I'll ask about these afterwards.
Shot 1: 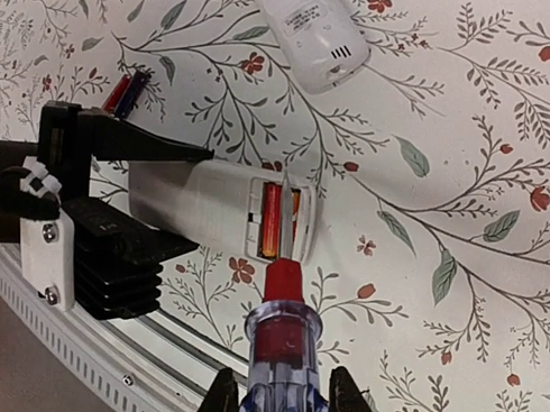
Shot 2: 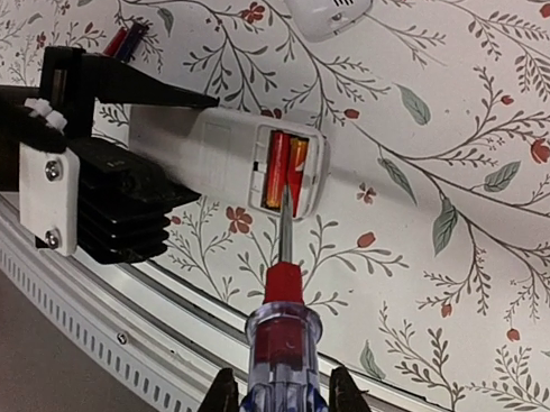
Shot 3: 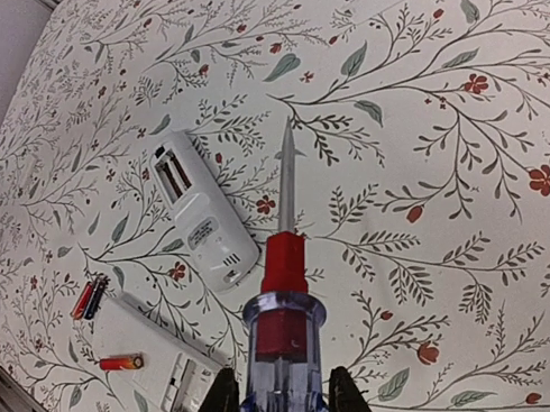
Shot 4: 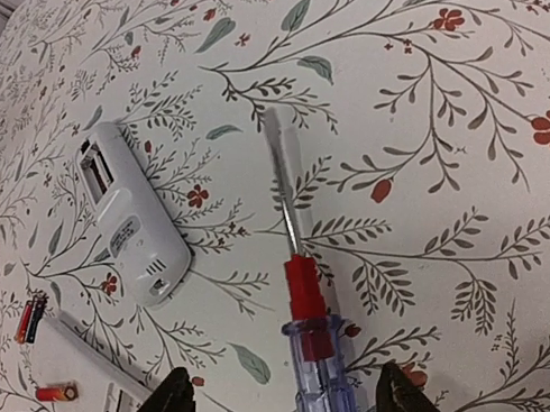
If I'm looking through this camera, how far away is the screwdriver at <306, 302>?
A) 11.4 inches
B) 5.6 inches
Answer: B
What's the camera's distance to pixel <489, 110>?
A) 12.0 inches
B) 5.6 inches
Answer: B
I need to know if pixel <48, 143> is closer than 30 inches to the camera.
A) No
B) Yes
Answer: B
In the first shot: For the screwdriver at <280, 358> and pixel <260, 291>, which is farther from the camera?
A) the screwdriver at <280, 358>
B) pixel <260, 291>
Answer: B
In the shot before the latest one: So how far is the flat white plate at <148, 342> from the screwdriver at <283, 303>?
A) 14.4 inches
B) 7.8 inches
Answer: B
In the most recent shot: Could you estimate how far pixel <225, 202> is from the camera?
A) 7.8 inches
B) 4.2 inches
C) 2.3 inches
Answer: A
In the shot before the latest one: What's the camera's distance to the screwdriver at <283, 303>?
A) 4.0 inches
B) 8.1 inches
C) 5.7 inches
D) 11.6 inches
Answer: A
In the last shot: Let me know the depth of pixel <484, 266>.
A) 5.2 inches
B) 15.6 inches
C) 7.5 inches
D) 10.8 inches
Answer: A
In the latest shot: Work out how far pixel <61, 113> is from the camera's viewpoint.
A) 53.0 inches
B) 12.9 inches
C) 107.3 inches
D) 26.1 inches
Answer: B
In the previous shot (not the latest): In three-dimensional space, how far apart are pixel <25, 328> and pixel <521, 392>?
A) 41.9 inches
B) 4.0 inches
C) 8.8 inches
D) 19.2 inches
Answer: D
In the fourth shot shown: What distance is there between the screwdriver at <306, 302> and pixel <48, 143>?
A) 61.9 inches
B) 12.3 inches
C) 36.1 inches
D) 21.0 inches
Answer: B
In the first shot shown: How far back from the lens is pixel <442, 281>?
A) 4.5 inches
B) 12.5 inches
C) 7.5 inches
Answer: C
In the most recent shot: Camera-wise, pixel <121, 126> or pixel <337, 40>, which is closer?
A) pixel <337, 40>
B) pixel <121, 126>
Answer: A
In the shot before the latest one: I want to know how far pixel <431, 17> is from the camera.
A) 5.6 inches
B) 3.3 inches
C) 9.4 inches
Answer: C
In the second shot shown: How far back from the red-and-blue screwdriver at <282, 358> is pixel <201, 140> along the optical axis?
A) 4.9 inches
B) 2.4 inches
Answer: A
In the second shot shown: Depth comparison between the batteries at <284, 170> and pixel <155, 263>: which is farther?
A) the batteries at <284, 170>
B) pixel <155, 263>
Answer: B
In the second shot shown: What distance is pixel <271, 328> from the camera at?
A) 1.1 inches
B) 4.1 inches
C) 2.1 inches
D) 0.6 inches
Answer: B
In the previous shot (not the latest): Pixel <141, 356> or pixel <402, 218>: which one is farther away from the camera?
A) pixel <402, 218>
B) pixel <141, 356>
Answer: B
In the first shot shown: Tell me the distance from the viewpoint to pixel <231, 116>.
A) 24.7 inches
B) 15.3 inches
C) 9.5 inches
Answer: C
